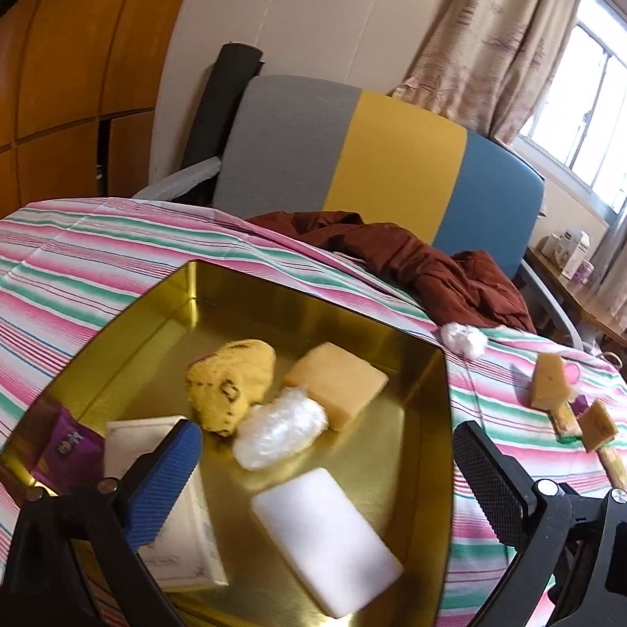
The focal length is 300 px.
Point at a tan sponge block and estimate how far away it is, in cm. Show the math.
Location: (337, 381)
Edges: (306, 354), (365, 408)
Span in pixels = √((365 − 306)² + (408 − 354)²) = 80 px
Physical span ≈ 6.5 cm
Distance = focal length × physical span / span in pixels = 300 × 6.5 / 80 = 24.4 cm
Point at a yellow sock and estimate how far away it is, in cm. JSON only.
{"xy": [229, 381], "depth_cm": 18.7}
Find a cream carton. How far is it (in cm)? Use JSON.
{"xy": [190, 529], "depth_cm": 11.0}
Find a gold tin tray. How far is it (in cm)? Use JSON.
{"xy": [167, 303], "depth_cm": 26.2}
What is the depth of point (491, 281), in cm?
65.2
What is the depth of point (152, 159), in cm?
105.5
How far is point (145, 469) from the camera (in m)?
0.07
